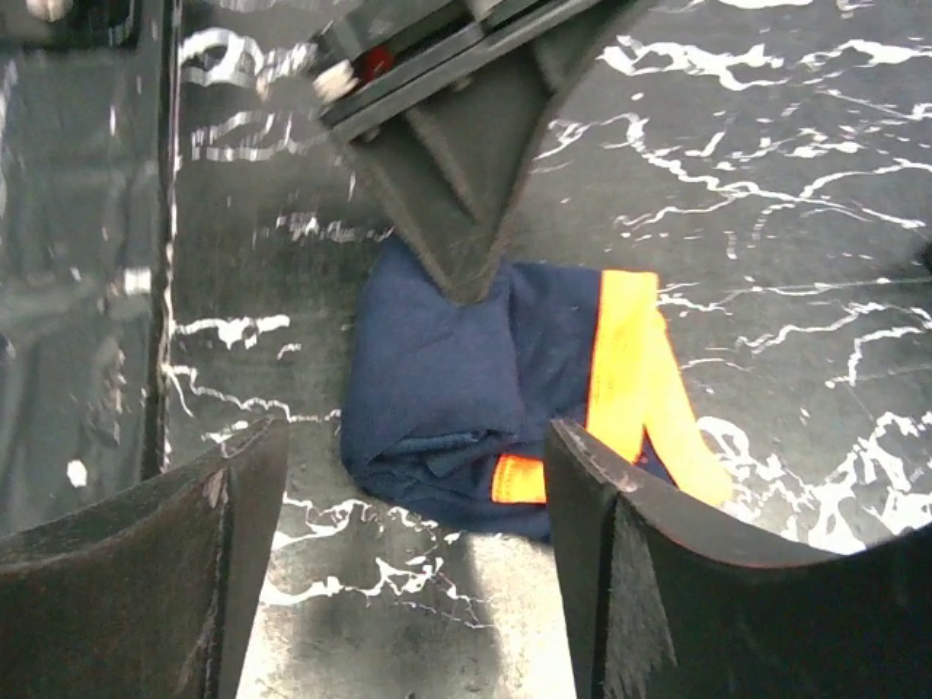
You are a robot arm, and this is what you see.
What's the distance between the gripper's fingertips and the roll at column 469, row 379, in cm? Number only. 5.9
